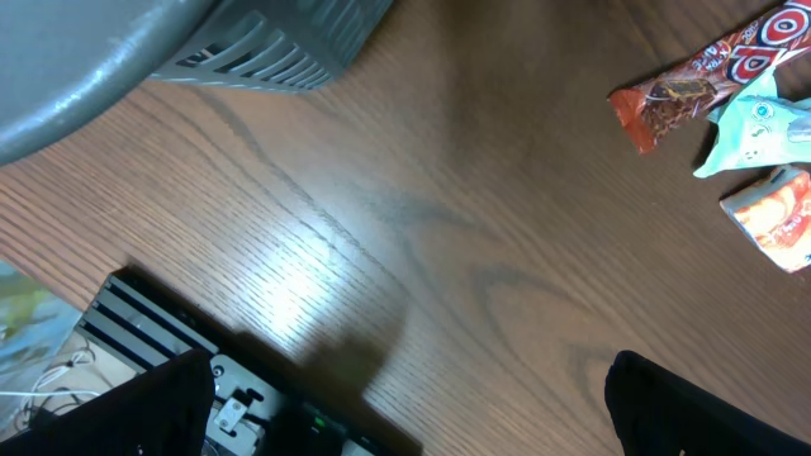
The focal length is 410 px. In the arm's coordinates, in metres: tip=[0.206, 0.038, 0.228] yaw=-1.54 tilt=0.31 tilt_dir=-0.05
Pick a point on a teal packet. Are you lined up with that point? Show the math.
Teal packet: pixel (764, 122)
Spot straight below the gripper: (400, 227)
Gap right in the picture ≈ 0.248 m
Gap up in the picture ≈ 0.080 m
Picture right, in the arm's axes = (cos(yaw), sin(yaw)) = (cos(-1.54), sin(-1.54)) = (0.031, -1.000)
Picture up, in the arm's axes = (-sin(yaw), cos(yaw)) = (1.000, 0.031)
Move = gap right × picture right + gap up × picture up = 0.248 × (0.031, -1.000) + 0.080 × (1.000, 0.031) = (0.088, -0.246) m
Goal = tip + move = (0.206, 0.038) + (0.088, -0.246) = (0.294, -0.208) m
Distance to move = √(0.088² + (-0.246)²) = 0.261 m
Lined up (within 0.02 m)? 0.261 ≥ 0.02, so no
